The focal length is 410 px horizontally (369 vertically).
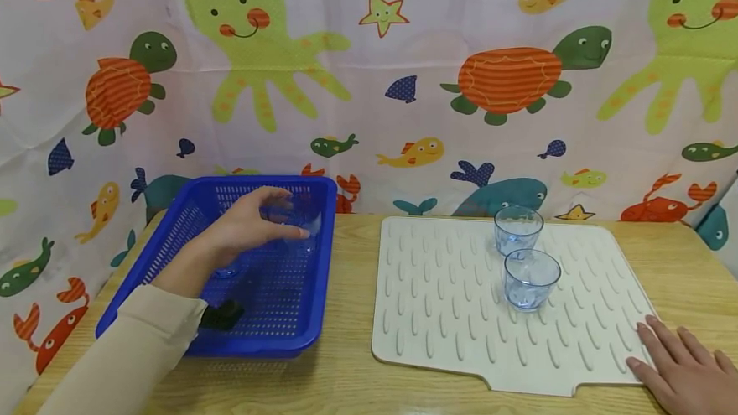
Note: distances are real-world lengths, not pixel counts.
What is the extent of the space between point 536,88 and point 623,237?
354 mm

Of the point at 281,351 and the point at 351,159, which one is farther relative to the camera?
the point at 351,159

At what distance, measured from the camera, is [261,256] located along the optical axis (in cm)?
69.8

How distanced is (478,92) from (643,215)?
1.344 ft

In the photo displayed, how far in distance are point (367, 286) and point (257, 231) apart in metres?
0.242

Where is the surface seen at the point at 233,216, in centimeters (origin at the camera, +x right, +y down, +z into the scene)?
(-15.7, 1.2, 46.9)

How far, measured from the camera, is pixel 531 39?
0.538 m

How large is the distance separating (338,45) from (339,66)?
0.033 m

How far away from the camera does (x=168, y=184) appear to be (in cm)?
75.6

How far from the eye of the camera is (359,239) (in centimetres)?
73.2

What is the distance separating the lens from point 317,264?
559 mm

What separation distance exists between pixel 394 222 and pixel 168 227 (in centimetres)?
37.9

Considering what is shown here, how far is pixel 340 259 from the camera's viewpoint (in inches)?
27.40

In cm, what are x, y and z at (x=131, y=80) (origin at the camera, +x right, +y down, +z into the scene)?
(-37.0, -21.9, 61.2)

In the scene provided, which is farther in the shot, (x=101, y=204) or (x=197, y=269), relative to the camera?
(x=101, y=204)

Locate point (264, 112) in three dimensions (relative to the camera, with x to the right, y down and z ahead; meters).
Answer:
(-0.168, -0.170, 0.642)

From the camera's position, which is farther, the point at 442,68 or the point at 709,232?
the point at 709,232

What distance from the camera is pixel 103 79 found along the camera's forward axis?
1.838 feet

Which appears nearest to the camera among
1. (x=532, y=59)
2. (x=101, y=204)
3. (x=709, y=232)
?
(x=532, y=59)

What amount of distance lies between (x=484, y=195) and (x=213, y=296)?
0.494m

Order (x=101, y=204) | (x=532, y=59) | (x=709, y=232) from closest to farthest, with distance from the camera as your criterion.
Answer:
(x=532, y=59), (x=101, y=204), (x=709, y=232)

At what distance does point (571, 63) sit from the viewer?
560 millimetres

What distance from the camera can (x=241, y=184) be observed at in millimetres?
726
